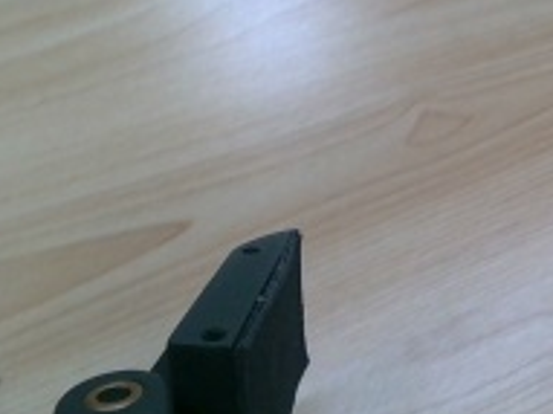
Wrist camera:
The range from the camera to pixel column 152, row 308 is fifteen centimetres.
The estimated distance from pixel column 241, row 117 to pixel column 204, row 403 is twelve centimetres.
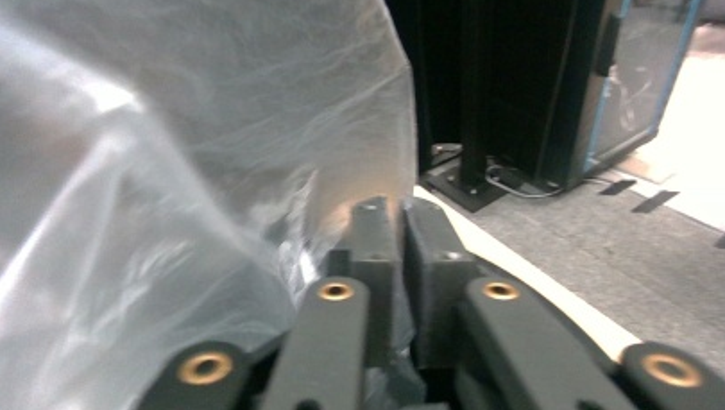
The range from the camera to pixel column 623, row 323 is one hundred thirteen centimetres.
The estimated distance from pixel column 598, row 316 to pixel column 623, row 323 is eighty-seven centimetres.
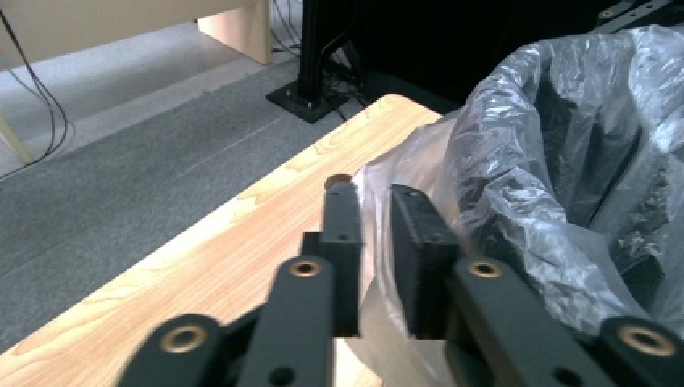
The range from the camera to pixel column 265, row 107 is one hundred sixty-seven centimetres.
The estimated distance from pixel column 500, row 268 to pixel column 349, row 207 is four centimetres.
